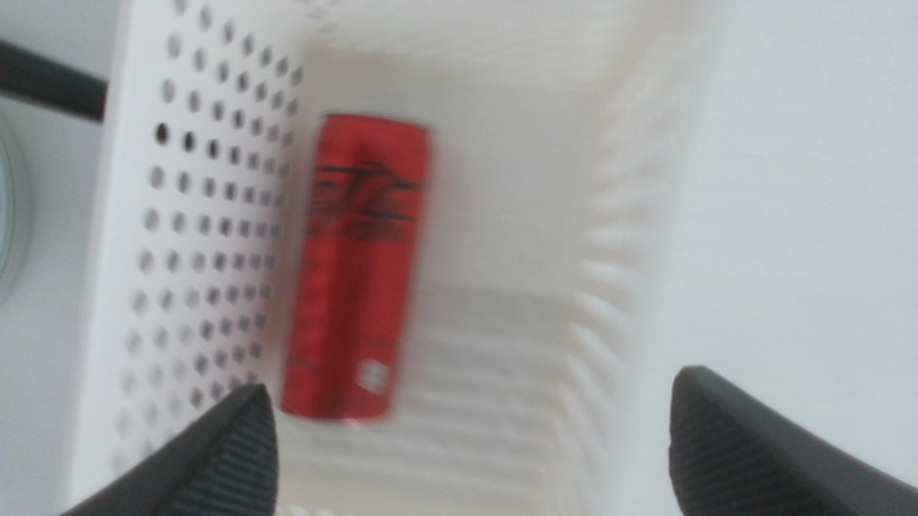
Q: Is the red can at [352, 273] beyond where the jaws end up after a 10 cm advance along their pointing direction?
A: Yes
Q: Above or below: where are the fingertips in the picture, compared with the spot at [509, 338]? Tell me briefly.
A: In the picture, the fingertips are below the spot at [509, 338].
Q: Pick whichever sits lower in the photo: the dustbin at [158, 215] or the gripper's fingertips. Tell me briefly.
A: In the photo, the gripper's fingertips appear lower than the dustbin at [158, 215].
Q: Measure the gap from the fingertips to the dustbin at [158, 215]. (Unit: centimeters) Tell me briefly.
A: Estimated at 16.6 cm.
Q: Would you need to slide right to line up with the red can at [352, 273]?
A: No
